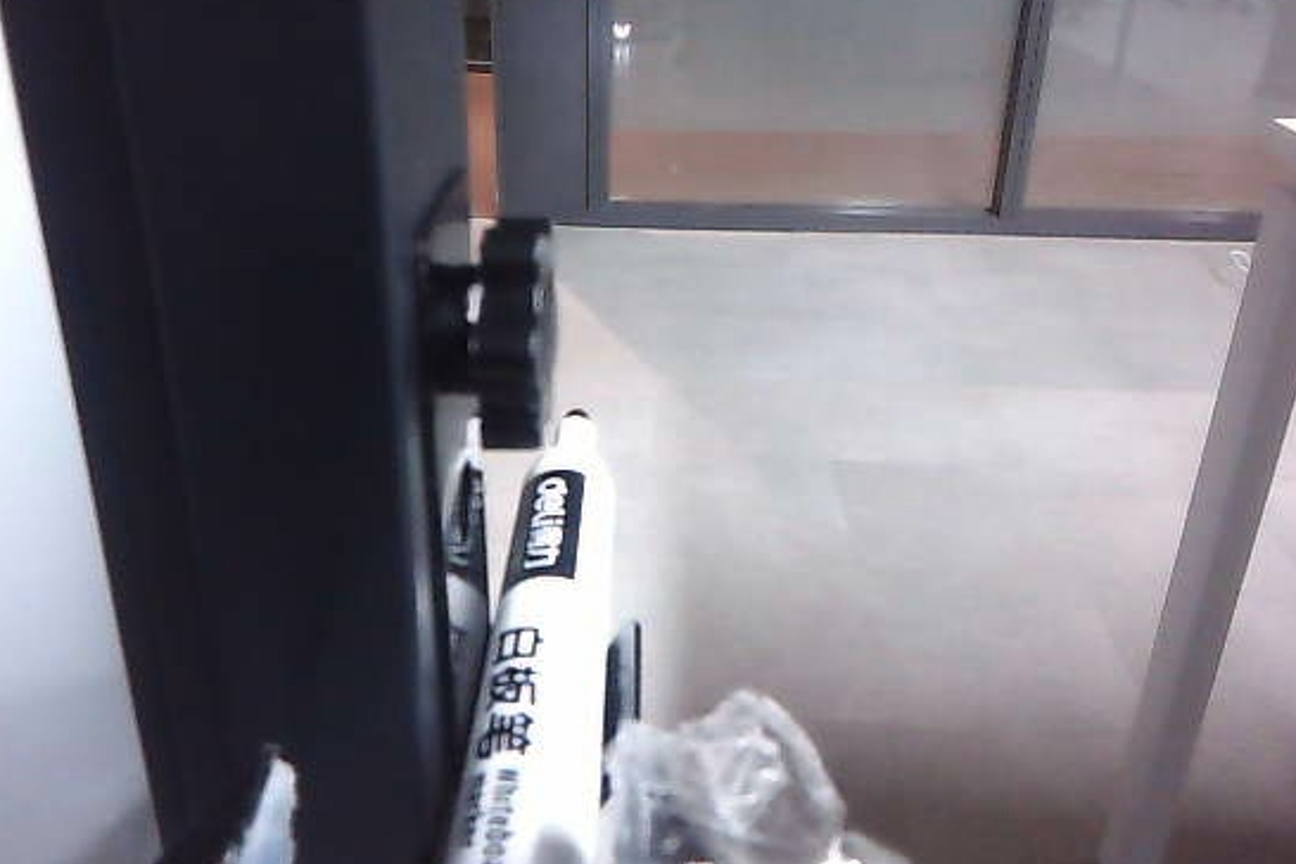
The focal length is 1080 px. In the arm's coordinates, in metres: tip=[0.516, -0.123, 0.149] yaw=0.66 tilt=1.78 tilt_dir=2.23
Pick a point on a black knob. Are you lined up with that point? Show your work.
Black knob: pixel (499, 328)
Going straight down, the gripper lands at: (456, 760)
Gap right in the image ~ 0.004 m
Gap up in the image ~ 0.010 m
Image right, in the arm's axes = (cos(yaw), sin(yaw)) = (cos(0.66), sin(0.66)) = (0.790, 0.613)
Image up, in the arm's axes = (-sin(yaw), cos(yaw)) = (-0.613, 0.790)
Move = gap right * image right + gap up * image up = 0.004 * (0.790, 0.613) + 0.010 * (-0.613, 0.790) = (-0.003, 0.010) m
Goal = tip + move = (0.516, -0.123) + (-0.003, 0.010) = (0.513, -0.113) m
Length of the move = sqrt((-0.003)**2 + 0.010**2) = 0.010 m
Lined up (within 0.02 m)? 0.010 < 0.02, so yes
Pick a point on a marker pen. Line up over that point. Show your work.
Marker pen: pixel (540, 656)
Going straight down, the gripper lands at: (456, 760)
Gap right in the image ~ 0.006 m
Gap up in the image ~ 0.023 m
Image right, in the arm's axes = (cos(yaw), sin(yaw)) = (cos(0.66), sin(0.66)) = (0.790, 0.613)
Image up, in the arm's axes = (-sin(yaw), cos(yaw)) = (-0.613, 0.790)
Move = gap right * image right + gap up * image up = 0.006 * (0.790, 0.613) + 0.023 * (-0.613, 0.790) = (-0.009, 0.022) m
Goal = tip + move = (0.516, -0.123) + (-0.009, 0.022) = (0.507, -0.101) m
Length of the move = sqrt((-0.009)**2 + 0.022**2) = 0.024 m
Lined up to begin with (within 0.02 m)? 0.024 >= 0.02, so no
